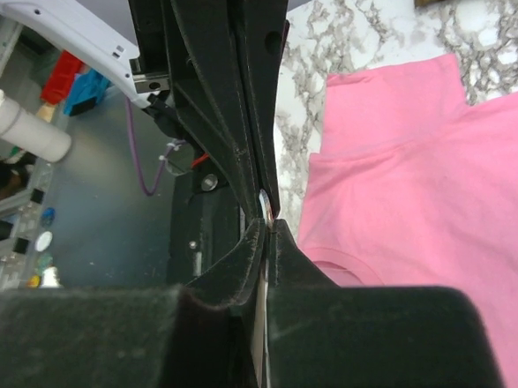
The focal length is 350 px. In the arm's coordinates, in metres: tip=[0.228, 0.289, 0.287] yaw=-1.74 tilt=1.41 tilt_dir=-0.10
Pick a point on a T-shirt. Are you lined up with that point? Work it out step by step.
T-shirt: at (434, 190)
Spot straight below the gripper: (382, 315)
Offset right in the picture: about 0.078 m
Offset up in the picture: about 0.130 m
Picture right, in the arm's axes = (cos(yaw), sin(yaw)) = (cos(-1.74), sin(-1.74)) = (-0.168, -0.986)
Picture up, in the arm's axes = (-sin(yaw), cos(yaw)) = (0.986, -0.168)
Move = offset right * picture right + offset up * picture up = 0.078 * (-0.168, -0.986) + 0.130 * (0.986, -0.168) = (0.115, -0.099) m
Target = tip + move = (0.228, 0.289) + (0.115, -0.099) = (0.343, 0.190) m
Length of the move = sqrt(0.115^2 + (-0.099)^2) = 0.152 m
Lined up (within 0.02 m)? 0.152 >= 0.02, so no
